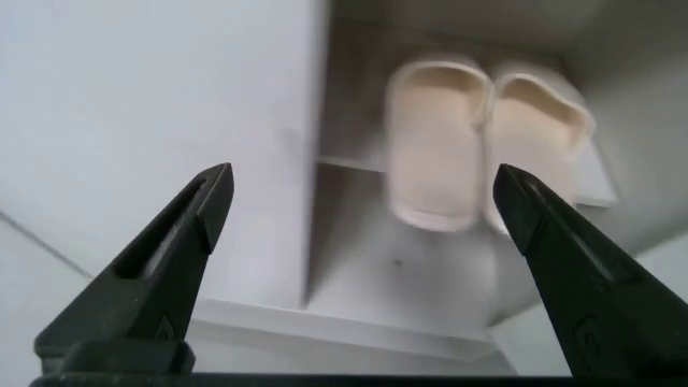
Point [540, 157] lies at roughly 308 mm from the camera.
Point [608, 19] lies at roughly 363 mm from the camera.
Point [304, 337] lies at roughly 410 mm from the camera.
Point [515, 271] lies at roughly 448 mm from the camera.
